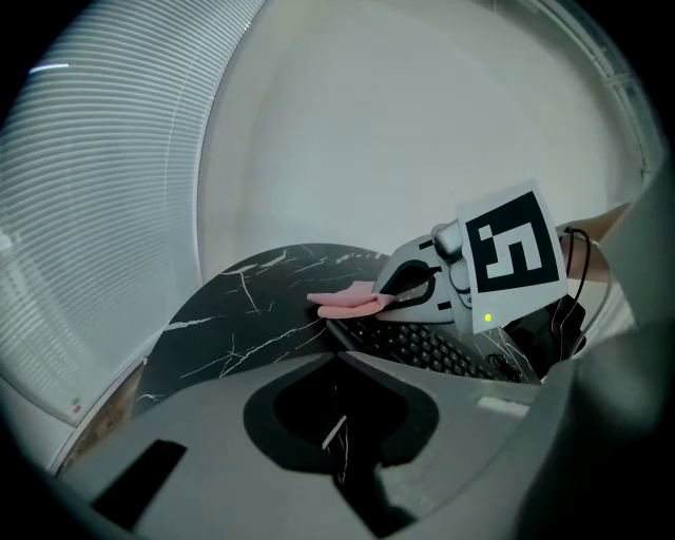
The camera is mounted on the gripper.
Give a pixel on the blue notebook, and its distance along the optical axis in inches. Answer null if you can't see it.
null

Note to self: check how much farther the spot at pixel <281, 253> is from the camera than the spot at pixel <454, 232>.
8.7 in

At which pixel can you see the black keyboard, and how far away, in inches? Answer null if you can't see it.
<422, 343>, 7.6 in

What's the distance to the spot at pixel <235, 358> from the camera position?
5.0 in

